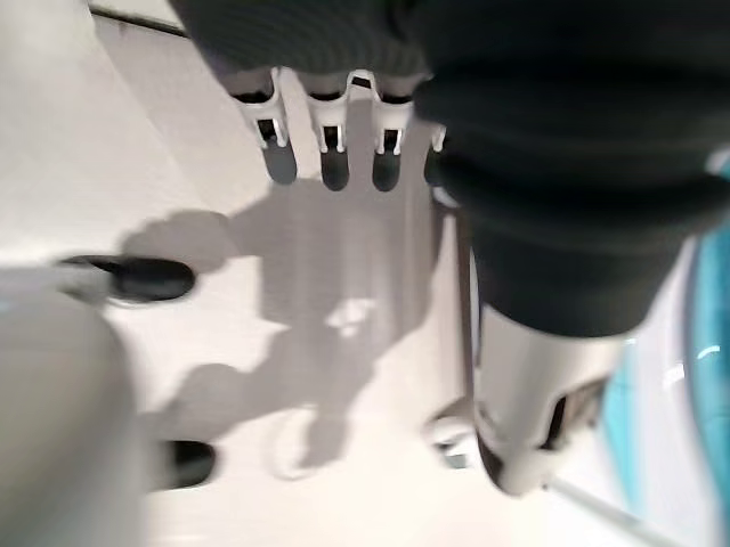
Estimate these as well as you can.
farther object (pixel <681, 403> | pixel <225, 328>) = pixel <225, 328>
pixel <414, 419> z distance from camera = 729 millimetres
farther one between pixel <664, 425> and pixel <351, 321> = pixel <351, 321>
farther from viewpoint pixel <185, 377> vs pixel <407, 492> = pixel <407, 492>
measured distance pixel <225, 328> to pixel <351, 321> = 229 millimetres
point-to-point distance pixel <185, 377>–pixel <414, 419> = 448 millimetres
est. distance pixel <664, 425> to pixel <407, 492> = 475 millimetres
